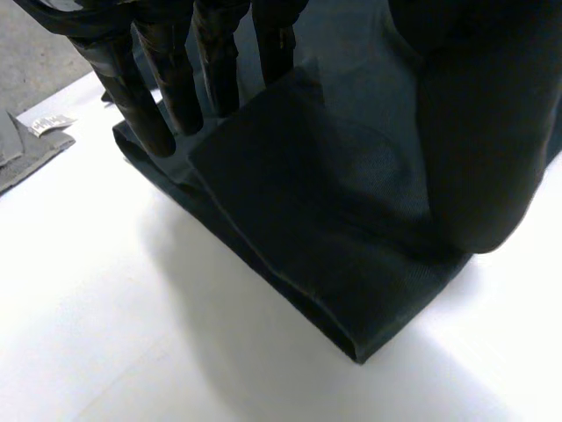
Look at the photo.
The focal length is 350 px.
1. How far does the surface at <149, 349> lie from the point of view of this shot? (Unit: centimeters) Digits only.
13.9
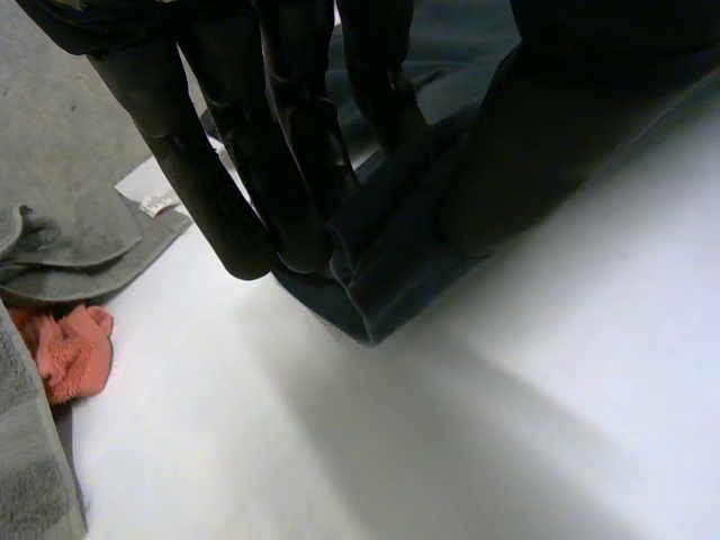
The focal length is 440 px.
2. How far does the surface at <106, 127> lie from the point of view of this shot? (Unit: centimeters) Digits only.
59.4
